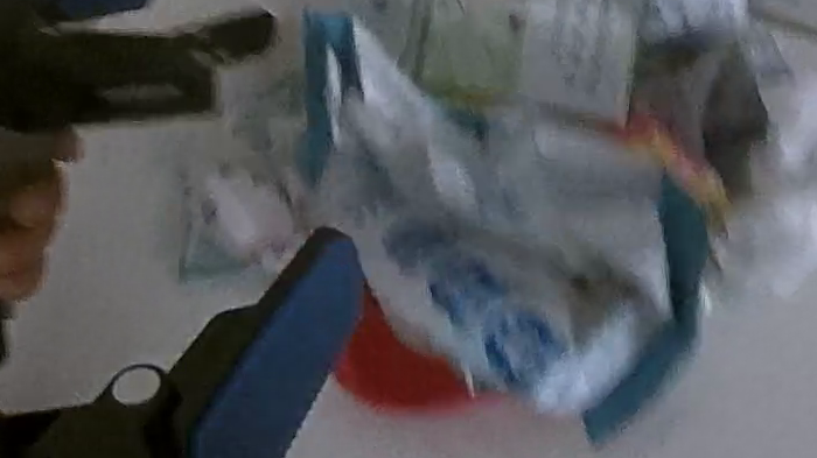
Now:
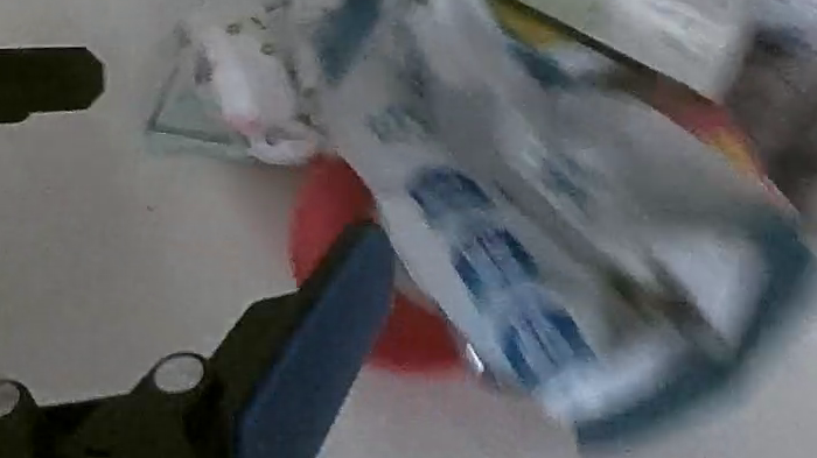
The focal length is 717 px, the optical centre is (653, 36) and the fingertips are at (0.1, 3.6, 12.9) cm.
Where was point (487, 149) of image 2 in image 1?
[436, 198]
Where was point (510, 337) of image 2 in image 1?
[493, 350]
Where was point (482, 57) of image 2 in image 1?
[414, 124]
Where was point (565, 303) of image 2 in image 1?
[532, 310]
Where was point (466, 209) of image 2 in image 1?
[434, 254]
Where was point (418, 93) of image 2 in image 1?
[374, 170]
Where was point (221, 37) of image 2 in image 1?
[218, 180]
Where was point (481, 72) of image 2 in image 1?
[407, 136]
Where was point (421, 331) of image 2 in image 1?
[429, 371]
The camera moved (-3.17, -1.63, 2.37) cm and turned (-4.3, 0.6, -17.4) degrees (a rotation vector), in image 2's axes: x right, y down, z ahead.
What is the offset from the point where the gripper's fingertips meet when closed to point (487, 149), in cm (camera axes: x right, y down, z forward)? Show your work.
Same point in image 1: (436, 198)
Lens distortion: too large to triangulate
Depth ≈ 15.7 cm
Right of the camera = (x − centre x) × depth ÷ focal length = (487 − 653) × 15.7 ÷ 717 = -3.6 cm
Down from the camera = (y − centre y) × depth ÷ focal length = (149 − 36) × 15.7 ÷ 717 = 2.5 cm
From the fingertips = (right, down, depth) − fingertips = (-3.6, 2.5, 15.7) − (0.1, 3.6, 12.9) = (-3.7, -1.1, 2.8) cm
Would the fingertips close on that exact spot? no
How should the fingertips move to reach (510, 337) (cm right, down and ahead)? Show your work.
Same point in image 1: (493, 350)
Lens distortion: significant, but it mostly cancels in the depth
Corrected for the turn = (493, 350) rotated by (4.3, -0.6, 17.4) degrees = (413, 228)
Shift in y = 228 − 337 = -109 px
Pixels from centre = 228 − 36 = 192 px
Depth = (focal length × move down − pixels from centre × move ahead) ÷ shift = (717 × (-1.63) − 192 × 2.37) ÷ (-109) = (-1168.71 − 455.04) ÷ (-109) = -1623.75 ÷ (-109) = 14.9 cm
Right of the camera ≈ -3.2 cm
Down from the camera ≈ 6.8 cm
From the fingertips = (right, down, depth) − fingertips = (-3.2, 6.8, 14.9) − (0.1, 3.6, 12.9) = (-3.3, 3.2, 2.0) cm
Would the fingertips close on that exact spot? no
